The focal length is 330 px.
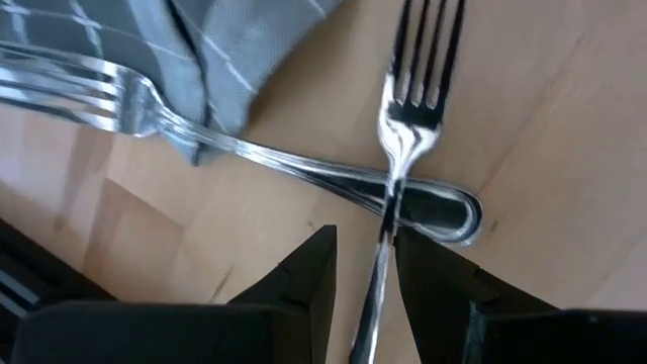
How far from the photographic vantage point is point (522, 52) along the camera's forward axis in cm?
9.7

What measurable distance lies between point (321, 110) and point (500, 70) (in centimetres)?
5.9

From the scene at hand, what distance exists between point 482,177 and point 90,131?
0.541ft

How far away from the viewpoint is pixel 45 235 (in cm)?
16.9

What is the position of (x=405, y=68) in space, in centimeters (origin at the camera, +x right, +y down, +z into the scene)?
(2.6, -3.8, 10.7)

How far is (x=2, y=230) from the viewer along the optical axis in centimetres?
17.1

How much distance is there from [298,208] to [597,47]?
10.6 centimetres

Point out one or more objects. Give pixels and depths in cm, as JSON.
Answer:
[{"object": "silver fork", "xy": [413, 101], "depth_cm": 10.8}, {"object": "grey checked cloth", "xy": [222, 51], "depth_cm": 10.8}]

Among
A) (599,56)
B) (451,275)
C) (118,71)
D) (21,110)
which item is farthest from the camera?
(21,110)

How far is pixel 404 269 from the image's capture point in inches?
3.56

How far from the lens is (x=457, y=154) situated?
108mm

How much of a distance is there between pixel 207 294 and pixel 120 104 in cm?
8.9

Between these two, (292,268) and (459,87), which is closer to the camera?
(292,268)

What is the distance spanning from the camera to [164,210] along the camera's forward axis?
0.475 feet

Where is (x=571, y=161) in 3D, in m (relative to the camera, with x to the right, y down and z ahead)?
(0.076, -0.007, 0.100)

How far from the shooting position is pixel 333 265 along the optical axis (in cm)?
9.1

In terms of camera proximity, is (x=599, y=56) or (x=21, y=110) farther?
(x=21, y=110)

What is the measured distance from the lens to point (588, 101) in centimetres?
9.6
